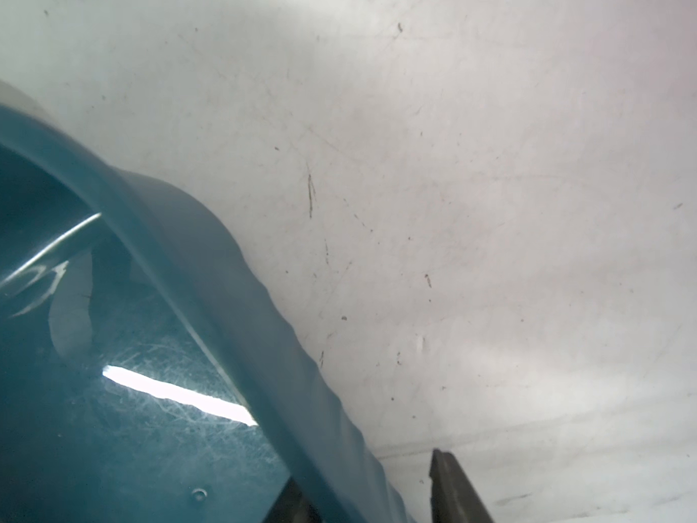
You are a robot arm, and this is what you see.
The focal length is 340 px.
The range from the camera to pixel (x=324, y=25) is 0.115 meters.
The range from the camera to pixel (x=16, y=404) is 0.136 meters.
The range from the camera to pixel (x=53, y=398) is 0.135 meters.
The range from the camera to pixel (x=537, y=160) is 0.117 meters.
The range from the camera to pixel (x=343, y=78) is 0.117 meters.
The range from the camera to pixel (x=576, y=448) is 0.133 meters.
